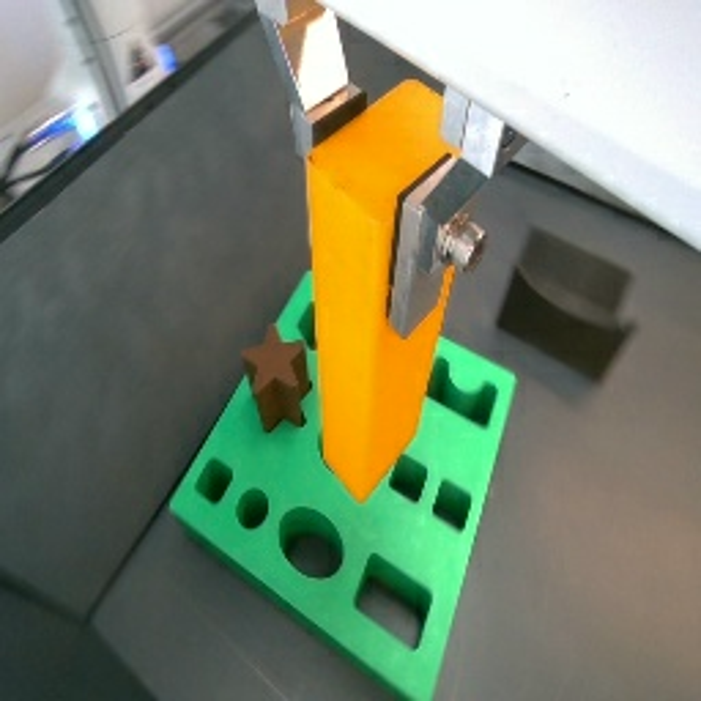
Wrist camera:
- the surface at (442,206) distance from viewpoint (centimeters): 11.2
- sensor-to-surface at (321,94) distance (centimeters): 13.0
- the surface at (45,234) distance from the surface at (149,674) (centimeters): 28.4
- the surface at (406,157) camera depth (centimeters): 13.2
- 3D distance between the surface at (472,625) and the surface at (321,94) (centimeters): 34.2
- the surface at (472,625) z-depth (centimeters): 35.6
- depth offset the surface at (45,234) relative to the surface at (349,338) (centimeters): 19.3
- direct distance the surface at (406,157)–the surface at (442,206) (centimeters): 2.6
